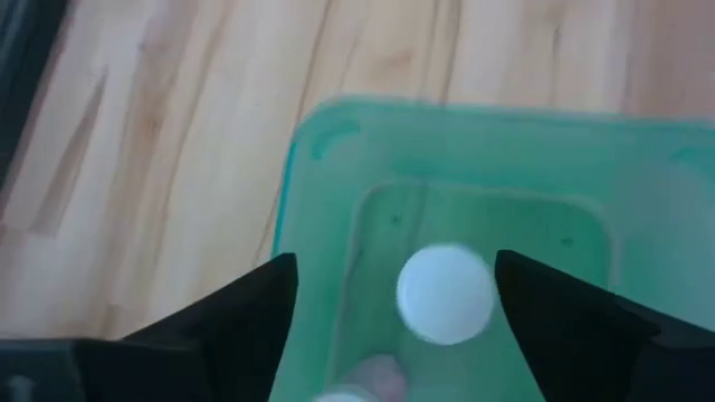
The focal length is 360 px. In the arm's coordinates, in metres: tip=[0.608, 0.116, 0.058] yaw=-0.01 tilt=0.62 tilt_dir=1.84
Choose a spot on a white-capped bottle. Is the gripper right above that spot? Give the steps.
White-capped bottle: at (446, 293)
Spot straight below the gripper: (408, 275)
Gap right in the picture ≈ 0.015 m
Gap up in the picture ≈ -0.008 m
Picture right, in the arm's axes = (cos(yaw), sin(yaw)) = (cos(-0.01), sin(-0.01)) = (1.000, -0.010)
Picture up, in the arm's axes = (-sin(yaw), cos(yaw)) = (0.010, 1.000)
Move = gap right × picture right + gap up × picture up = 0.015 × (1.000, -0.010) + (-0.008) × (0.010, 1.000) = (0.015, -0.008) m
New position = tip + move = (0.608, 0.116) + (0.015, -0.008) = (0.623, 0.108) m
Length of the move = √(0.015² + (-0.008)²) = 0.017 m
Lined up (within 0.02 m)? 0.017 < 0.02, so yes
